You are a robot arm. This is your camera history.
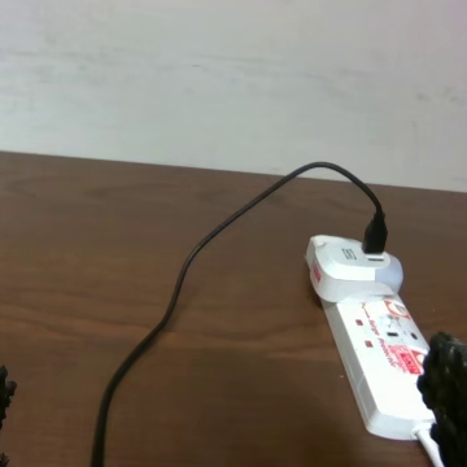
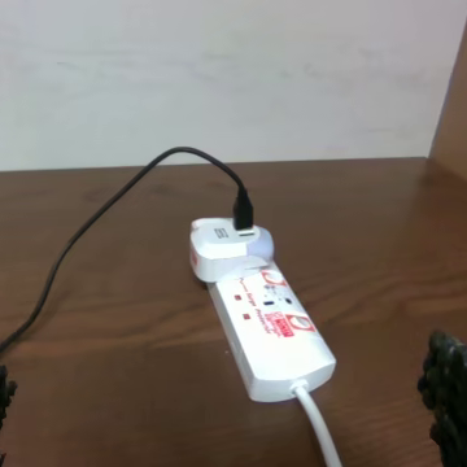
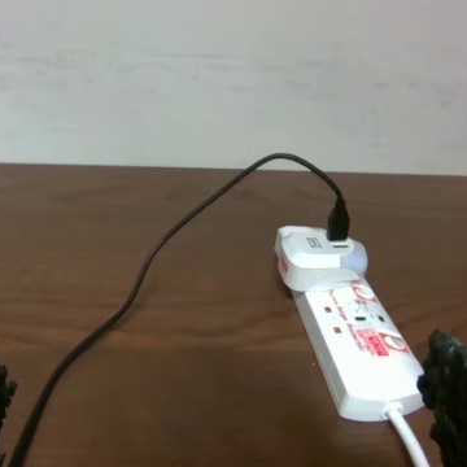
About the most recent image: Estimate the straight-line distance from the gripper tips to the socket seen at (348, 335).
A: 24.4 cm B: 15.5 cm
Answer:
A: 24.4 cm
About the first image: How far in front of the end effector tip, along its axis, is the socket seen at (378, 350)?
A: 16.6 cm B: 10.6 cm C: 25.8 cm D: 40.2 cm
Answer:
A: 16.6 cm
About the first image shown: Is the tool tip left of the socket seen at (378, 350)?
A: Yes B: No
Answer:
A: Yes
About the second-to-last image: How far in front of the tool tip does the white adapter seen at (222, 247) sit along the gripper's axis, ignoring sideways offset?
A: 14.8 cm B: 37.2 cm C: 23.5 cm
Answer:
C: 23.5 cm
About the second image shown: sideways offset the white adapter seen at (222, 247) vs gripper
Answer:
1.8 cm to the right.
